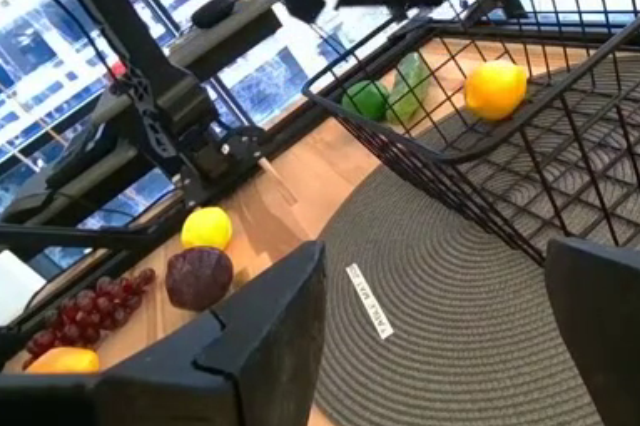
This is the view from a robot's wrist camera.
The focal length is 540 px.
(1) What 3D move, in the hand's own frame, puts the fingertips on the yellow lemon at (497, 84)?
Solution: 3.3 inches right, 1.8 inches down, 15.1 inches forward.
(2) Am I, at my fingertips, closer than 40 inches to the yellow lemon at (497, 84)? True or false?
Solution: True.
